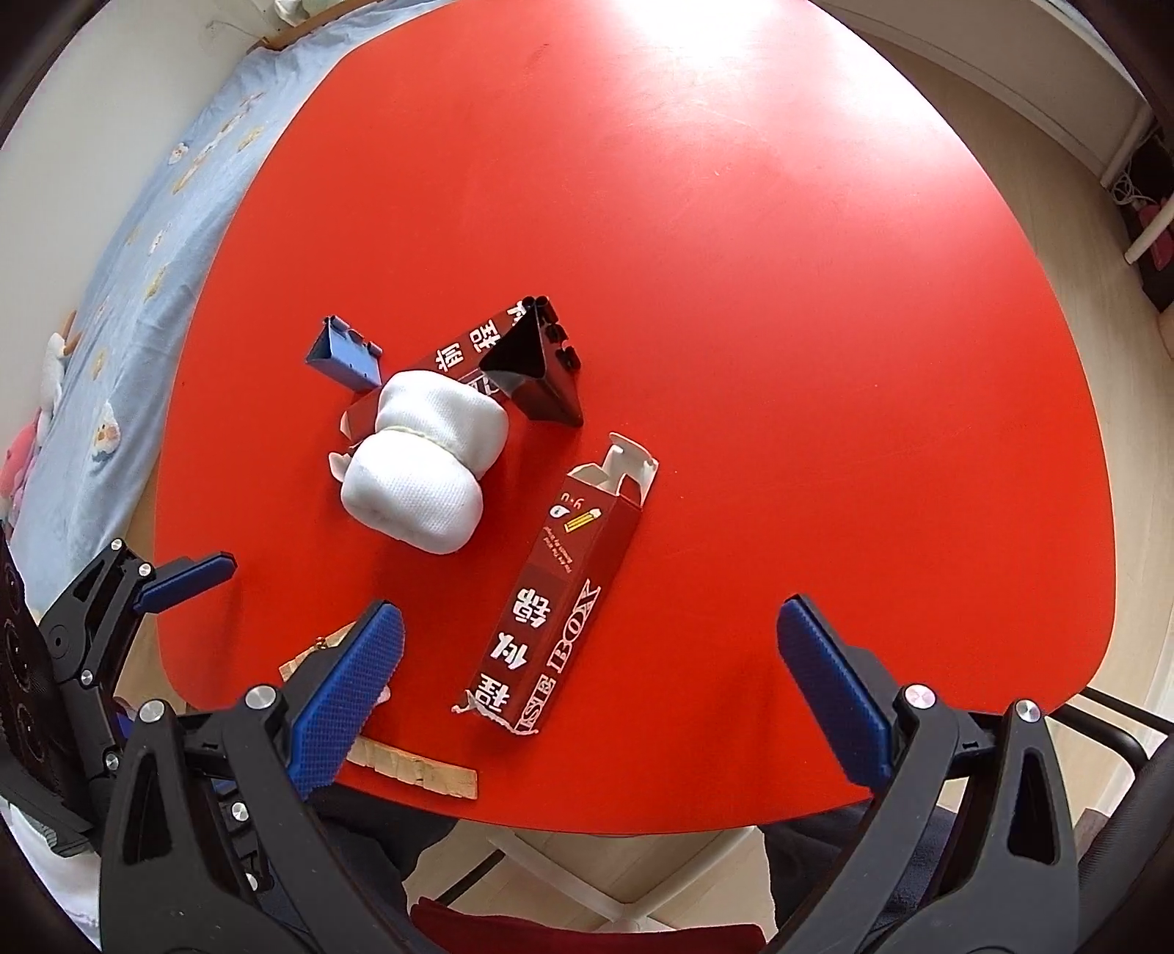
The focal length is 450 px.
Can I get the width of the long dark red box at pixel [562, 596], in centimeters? My estimate is 2.4 cm.
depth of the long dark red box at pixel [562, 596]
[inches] Depth: 4.7 in.
